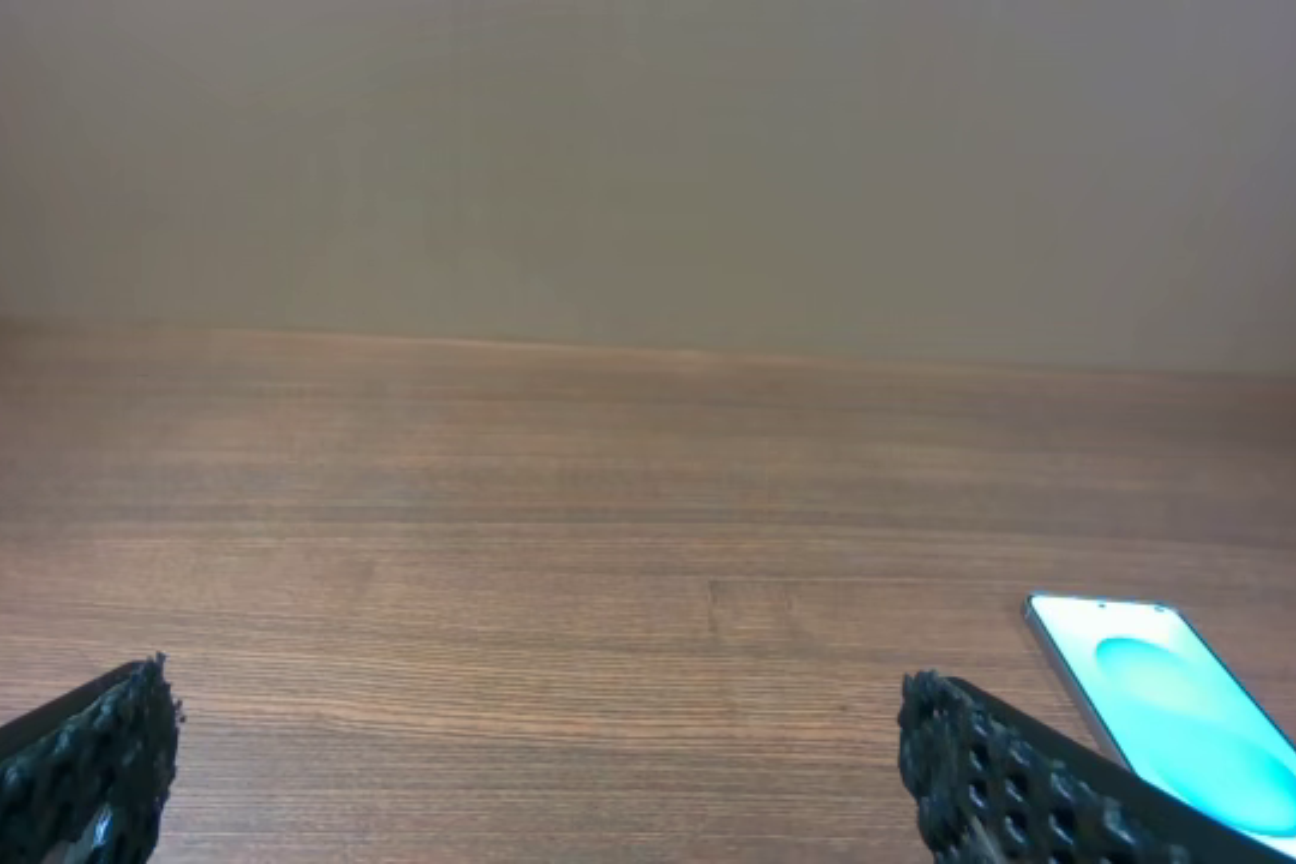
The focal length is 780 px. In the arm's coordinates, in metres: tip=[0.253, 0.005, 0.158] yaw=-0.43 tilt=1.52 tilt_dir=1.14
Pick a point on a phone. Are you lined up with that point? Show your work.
Phone: at (1174, 718)
Where the gripper would land if lowered vertically: below the picture
Error right in the picture ≈ 0.256 m
Error up in the picture ≈ 0.149 m
Picture right, in the arm's axes = (cos(yaw), sin(yaw)) = (cos(-0.43), sin(-0.43)) = (0.909, -0.417)
Picture up, in the arm's axes = (-sin(yaw), cos(yaw)) = (0.417, 0.909)
Move = error right × picture right + error up × picture up = 0.256 × (0.909, -0.417) + 0.149 × (0.417, 0.909) = (0.295, 0.029) m
Target = tip + move = (0.253, 0.005) + (0.295, 0.029) = (0.548, 0.034) m
Length of the move = √(0.295² + 0.029²) = 0.296 m
Lined up (within 0.02 m)? 0.296 ≥ 0.02, so no
